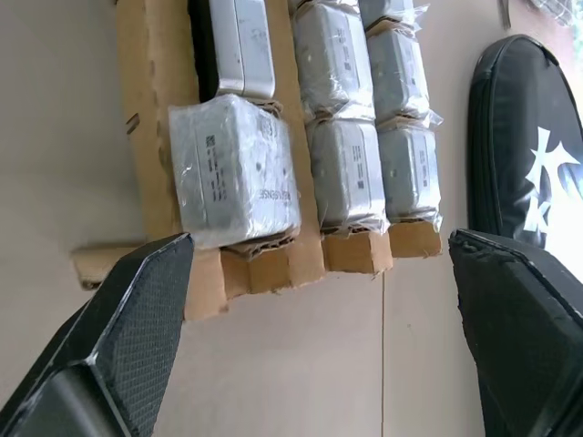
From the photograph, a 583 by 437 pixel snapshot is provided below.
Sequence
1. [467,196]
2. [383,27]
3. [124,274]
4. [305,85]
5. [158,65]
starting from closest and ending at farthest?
[124,274]
[158,65]
[305,85]
[383,27]
[467,196]

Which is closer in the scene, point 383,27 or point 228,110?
point 228,110

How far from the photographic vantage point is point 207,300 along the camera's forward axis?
12.0 centimetres

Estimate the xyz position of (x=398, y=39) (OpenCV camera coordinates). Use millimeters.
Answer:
(52, -84, 168)

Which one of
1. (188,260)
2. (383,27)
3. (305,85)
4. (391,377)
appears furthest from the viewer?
(391,377)

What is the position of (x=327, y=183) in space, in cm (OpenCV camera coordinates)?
(1.6, -1.3, 14.2)

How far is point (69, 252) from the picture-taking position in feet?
0.41

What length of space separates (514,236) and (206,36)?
252mm

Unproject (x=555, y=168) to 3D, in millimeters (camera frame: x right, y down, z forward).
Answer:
(238, -43, 316)

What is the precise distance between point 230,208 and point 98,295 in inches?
2.00

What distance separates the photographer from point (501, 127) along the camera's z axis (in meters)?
0.28

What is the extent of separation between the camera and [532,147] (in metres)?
0.29

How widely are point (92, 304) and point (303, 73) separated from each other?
4.45 inches

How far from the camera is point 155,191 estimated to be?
118mm

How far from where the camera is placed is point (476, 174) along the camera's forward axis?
0.916 ft

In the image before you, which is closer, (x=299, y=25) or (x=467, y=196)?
(x=299, y=25)

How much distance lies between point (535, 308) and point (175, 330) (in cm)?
7.5

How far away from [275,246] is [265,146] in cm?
3.7

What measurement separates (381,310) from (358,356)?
0.104 ft

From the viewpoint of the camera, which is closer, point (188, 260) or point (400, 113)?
point (188, 260)

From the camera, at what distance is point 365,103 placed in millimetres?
151

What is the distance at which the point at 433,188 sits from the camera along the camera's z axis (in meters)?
0.17

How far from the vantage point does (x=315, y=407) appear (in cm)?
18.1
